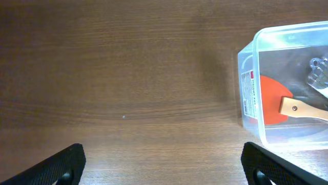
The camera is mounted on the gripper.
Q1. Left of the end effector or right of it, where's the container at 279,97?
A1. right

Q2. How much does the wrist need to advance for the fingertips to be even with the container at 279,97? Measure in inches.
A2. 8.7

